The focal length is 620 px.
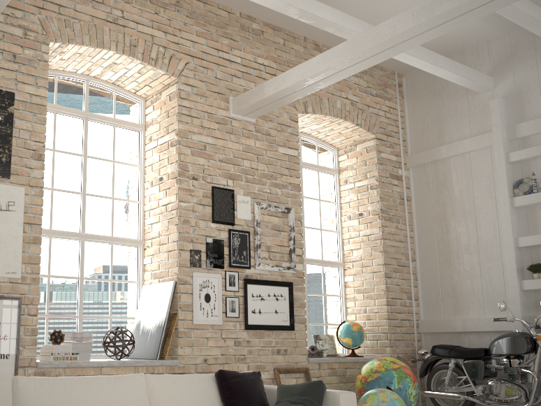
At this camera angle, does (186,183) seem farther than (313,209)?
No

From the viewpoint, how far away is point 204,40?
6.86 metres

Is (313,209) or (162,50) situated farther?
(313,209)

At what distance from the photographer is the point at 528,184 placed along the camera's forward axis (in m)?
7.82

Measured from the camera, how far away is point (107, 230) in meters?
6.36

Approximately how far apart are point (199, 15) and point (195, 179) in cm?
188

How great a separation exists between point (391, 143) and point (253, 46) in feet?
8.39

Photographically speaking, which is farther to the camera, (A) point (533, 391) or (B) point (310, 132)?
(B) point (310, 132)

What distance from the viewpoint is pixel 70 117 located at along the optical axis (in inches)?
249

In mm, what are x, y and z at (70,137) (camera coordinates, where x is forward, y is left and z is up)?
(6267, 2073, 688)

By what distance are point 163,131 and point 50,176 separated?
1295 millimetres

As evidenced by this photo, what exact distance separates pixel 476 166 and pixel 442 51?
161cm

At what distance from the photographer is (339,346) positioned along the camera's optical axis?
8.43 meters

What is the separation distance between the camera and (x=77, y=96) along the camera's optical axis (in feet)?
21.0

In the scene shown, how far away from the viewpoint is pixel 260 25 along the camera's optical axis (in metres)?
7.51

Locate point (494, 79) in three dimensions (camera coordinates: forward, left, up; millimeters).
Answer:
(8322, -2734, 1524)

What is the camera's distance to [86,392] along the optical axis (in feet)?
12.4

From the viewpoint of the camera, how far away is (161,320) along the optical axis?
5.89m

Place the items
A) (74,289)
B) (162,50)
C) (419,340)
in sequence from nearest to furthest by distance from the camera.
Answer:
(74,289) → (162,50) → (419,340)

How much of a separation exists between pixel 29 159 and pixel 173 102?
182 centimetres

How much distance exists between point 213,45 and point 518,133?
3768 millimetres

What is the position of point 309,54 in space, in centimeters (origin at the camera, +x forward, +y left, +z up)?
(803, -47, 186)

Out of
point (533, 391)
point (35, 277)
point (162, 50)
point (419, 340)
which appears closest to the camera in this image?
point (35, 277)
